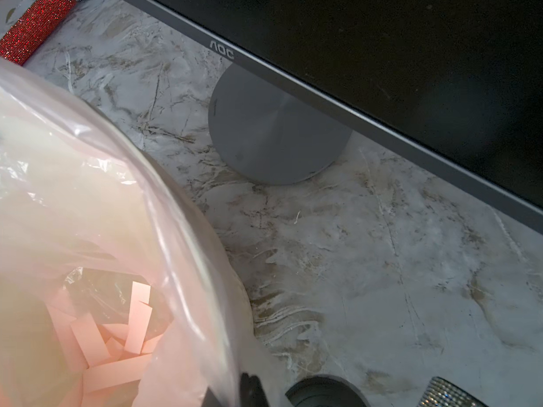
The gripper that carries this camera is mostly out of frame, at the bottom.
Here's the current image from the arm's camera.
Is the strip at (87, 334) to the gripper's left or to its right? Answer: Left
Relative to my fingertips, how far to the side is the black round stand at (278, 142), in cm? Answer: Right by 5.4 cm
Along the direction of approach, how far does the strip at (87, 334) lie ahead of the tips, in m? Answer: 0.151 m
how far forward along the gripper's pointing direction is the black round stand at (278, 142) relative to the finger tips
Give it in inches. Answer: 13.3 in
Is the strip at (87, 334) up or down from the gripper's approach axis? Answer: Down
